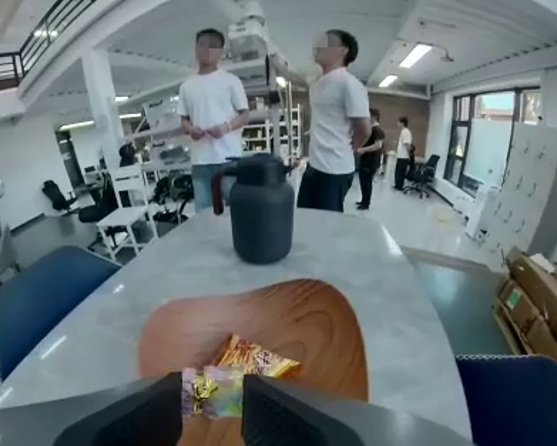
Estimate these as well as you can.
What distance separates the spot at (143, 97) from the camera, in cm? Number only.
194.4
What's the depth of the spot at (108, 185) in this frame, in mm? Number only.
1826
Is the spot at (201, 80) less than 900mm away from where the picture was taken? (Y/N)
N
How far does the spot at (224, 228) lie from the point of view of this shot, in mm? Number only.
643
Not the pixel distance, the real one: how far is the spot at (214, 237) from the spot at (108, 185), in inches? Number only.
80.0
